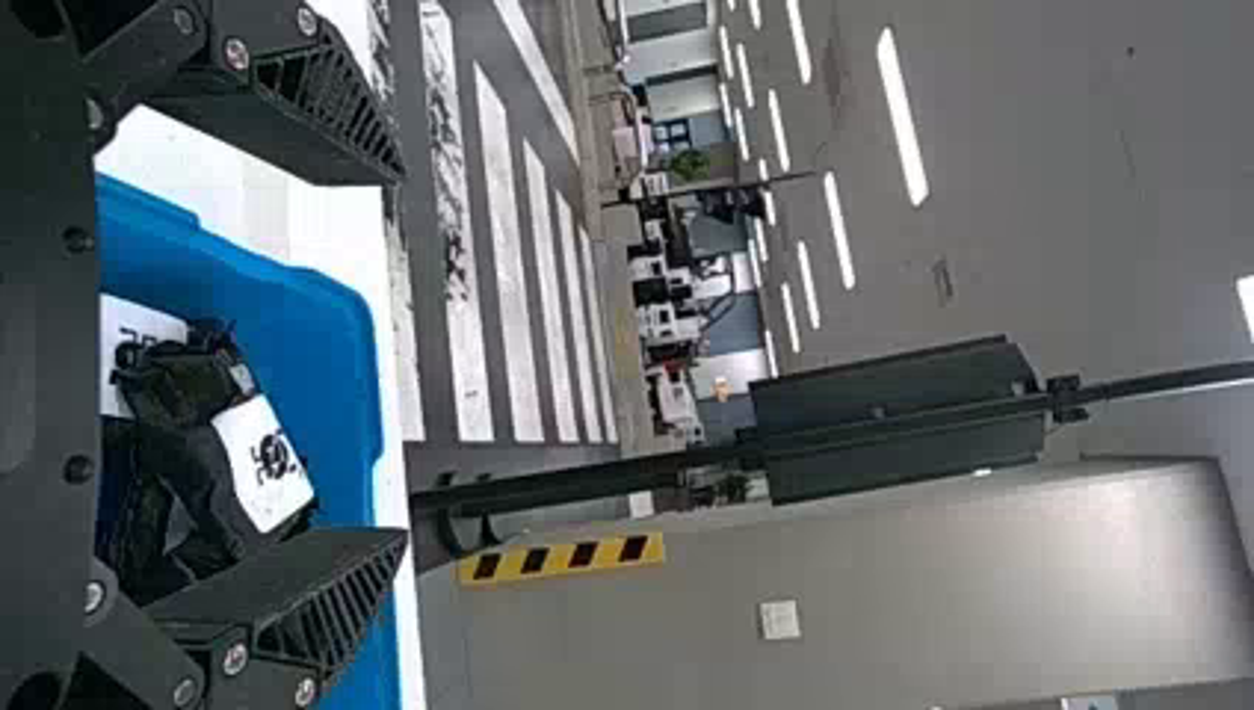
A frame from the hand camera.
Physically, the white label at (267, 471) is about 6 centimeters in length.
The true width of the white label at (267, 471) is 4 centimeters.
